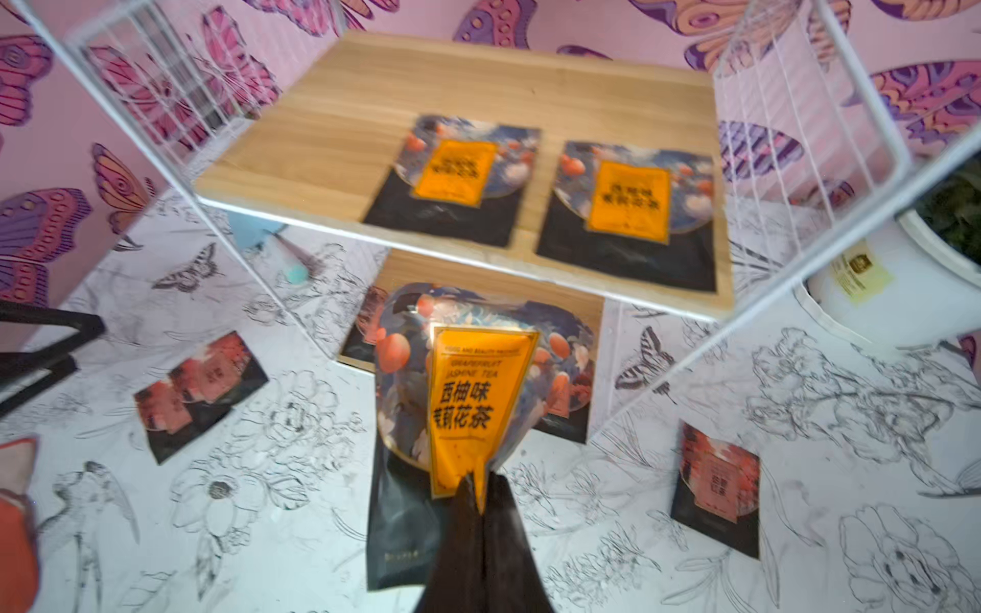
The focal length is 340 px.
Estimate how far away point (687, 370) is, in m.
0.400
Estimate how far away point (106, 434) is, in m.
0.370
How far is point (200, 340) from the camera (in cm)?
42.2
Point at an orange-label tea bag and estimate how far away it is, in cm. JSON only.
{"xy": [631, 196], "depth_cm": 17.8}
